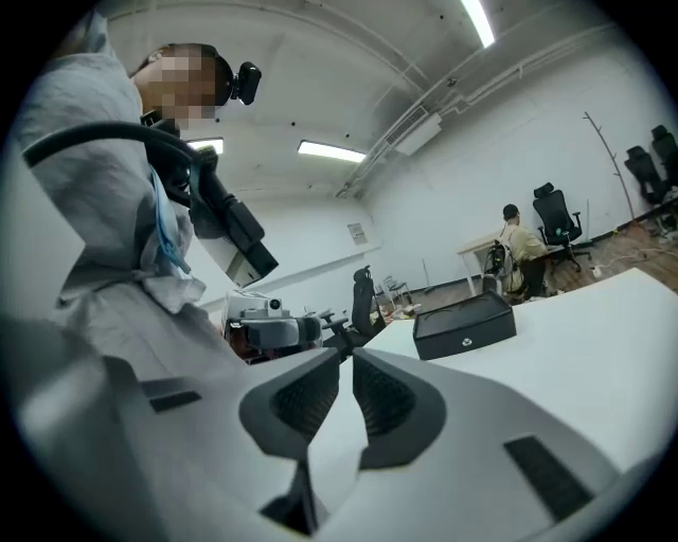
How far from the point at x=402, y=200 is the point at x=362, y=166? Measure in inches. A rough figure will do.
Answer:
The direct distance between the point at x=362, y=166 and the point at x=402, y=200 works out to 45 in.
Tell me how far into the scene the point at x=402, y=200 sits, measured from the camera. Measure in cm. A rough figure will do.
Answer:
The distance from the camera to the point at x=402, y=200 is 338 cm.
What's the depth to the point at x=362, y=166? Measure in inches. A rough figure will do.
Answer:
The point at x=362, y=166 lies at roughly 120 in from the camera.
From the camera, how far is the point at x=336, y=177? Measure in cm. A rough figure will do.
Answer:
The depth of the point at x=336, y=177 is 323 cm.
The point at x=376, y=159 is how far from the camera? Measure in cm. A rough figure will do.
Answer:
Looking through the camera, the point at x=376, y=159 is about 287 cm away.
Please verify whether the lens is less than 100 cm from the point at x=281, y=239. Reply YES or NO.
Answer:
NO
